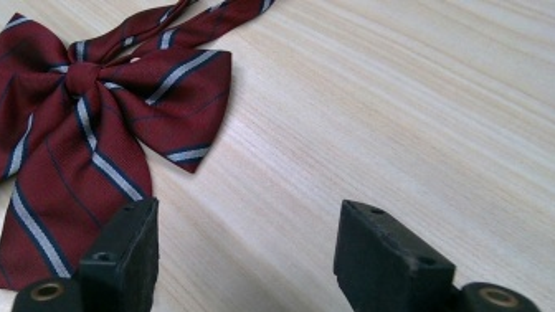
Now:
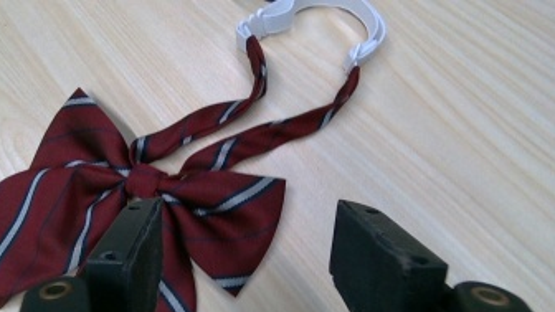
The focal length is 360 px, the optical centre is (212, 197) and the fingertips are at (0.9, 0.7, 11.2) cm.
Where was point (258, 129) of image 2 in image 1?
[199, 18]
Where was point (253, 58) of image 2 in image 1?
out of view
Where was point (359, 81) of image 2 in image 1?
out of view
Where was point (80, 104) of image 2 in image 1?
[17, 24]
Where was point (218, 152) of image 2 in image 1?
[160, 42]
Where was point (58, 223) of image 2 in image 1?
out of view
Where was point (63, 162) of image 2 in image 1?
[3, 79]
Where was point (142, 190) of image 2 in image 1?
[83, 82]
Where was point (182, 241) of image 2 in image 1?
[129, 124]
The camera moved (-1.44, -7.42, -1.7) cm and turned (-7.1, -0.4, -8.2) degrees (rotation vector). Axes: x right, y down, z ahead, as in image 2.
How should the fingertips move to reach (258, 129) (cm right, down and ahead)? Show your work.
Match in image 1: (199, 18)
Lens distortion: small
Without the rotation = (199, 18) rotated by (7.1, 0.4, 8.2) degrees = (232, -41)
Shift in y = -41 - 129 = -170 px
Pixels from centre = -41 - 197 = -238 px
Depth = (focal length · move down - pixels from centre · move ahead) / shift = (360 · (-7.42) - (-238) · (-1.7)) / (-170) = (-2671.2 - 404.6) / (-170) = -3075.8 / (-170) = 18.1 cm
Right of the camera = (x - centre x) · depth / focal length = (258 - 212) · 18.1 / 360 = 2.3 cm
Down from the camera = (y - centre y) · depth / focal length = (129 - 197) · 18.1 / 360 = -3.4 cm
From the fingertips = (right, down, depth) - fingertips = (2.3, -3.4, 18.1) - (0.9, 0.7, 11.2) = (1.4, -4.1, 6.9) cm
If I closed now, would that point be between the fingertips? no
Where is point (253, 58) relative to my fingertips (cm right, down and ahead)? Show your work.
Match in image 1: out of view, so can't triangulate
Depth by eye ≈ 19.0 cm
Right of the camera = (x - centre x) · depth / focal length = (253 - 212) · 19.0 / 360 = 2.2 cm
Down from the camera = (y - centre y) · depth / focal length = (58 - 197) · 19.0 / 360 = -7.3 cm
From the fingertips = (right, down, depth) - fingertips = (2.2, -7.3, 19.0) - (0.9, 0.7, 11.2) = (1.3, -8.0, 7.8) cm
If I closed now, would that point be between the fingertips? no
